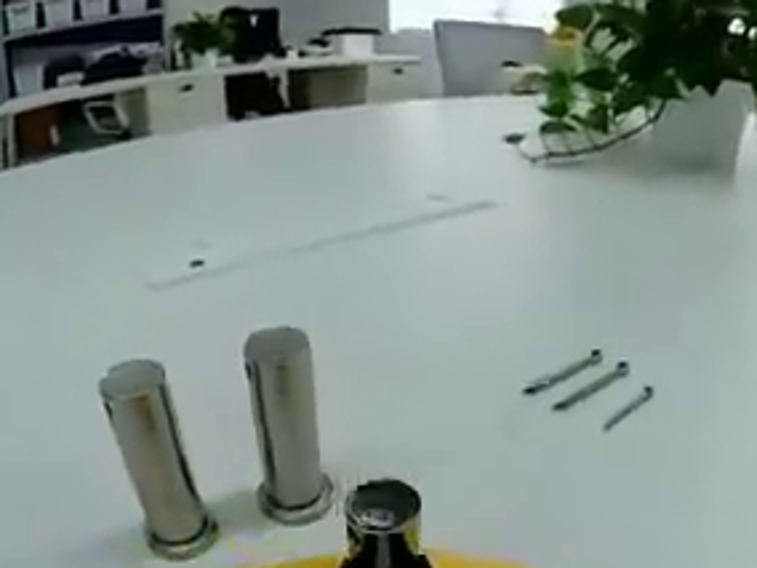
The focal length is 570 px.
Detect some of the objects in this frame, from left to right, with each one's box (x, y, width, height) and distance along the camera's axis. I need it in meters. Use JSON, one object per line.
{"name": "white storage bin", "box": [5, 0, 32, 35], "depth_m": 3.610}
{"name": "green potted plant", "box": [171, 13, 61, 54], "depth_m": 2.917}
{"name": "gray office chair", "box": [434, 21, 115, 75], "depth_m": 1.534}

